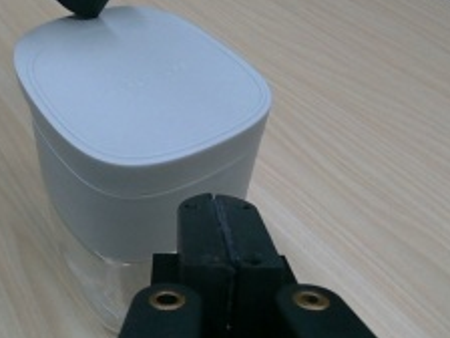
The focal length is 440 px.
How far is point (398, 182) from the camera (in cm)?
29.0
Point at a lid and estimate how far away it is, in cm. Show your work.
Location: (145, 95)
Edges: (36, 130), (244, 60)
Size in pixels = √((244 − 36)² + (130 − 60)²) = 219 px
Physical size ≈ 7.6 cm
Depth = focal length × physical size / size in pixels = 440 × 7.6 / 219 = 15.3 cm
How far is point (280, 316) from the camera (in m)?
0.067
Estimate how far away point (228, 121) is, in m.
0.135
